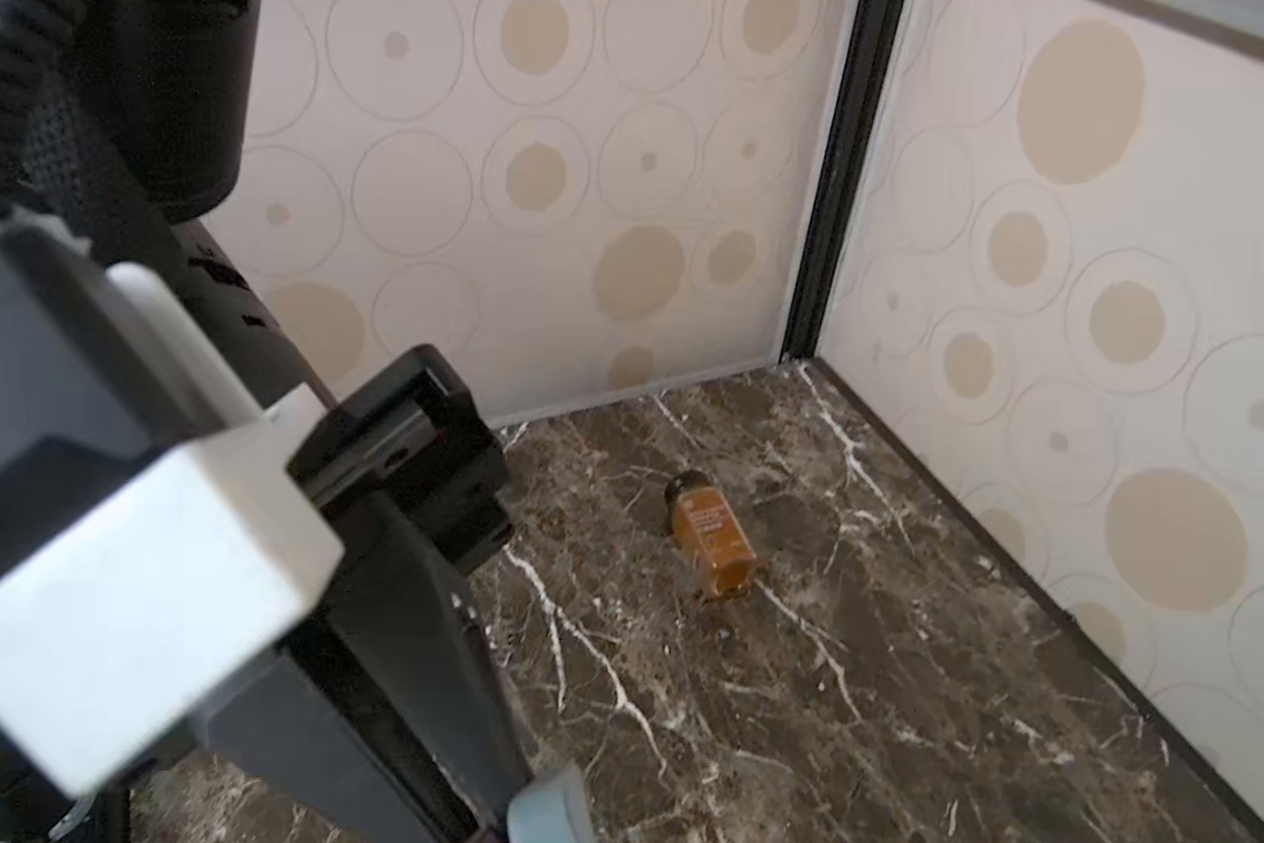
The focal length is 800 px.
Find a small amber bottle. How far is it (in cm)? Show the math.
Location: (702, 516)
Endpoints: (683, 472), (735, 594)
Size in pixels = sqrt((735 - 683)**2 + (594 - 472)**2) = 133 px
Physical size ~ 11.1 cm
Depth = focal length * physical size / size in pixels = 800 * 11.1 / 133 = 66.8 cm
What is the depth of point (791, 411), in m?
0.849
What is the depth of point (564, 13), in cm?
64.9
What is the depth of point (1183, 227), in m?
0.555
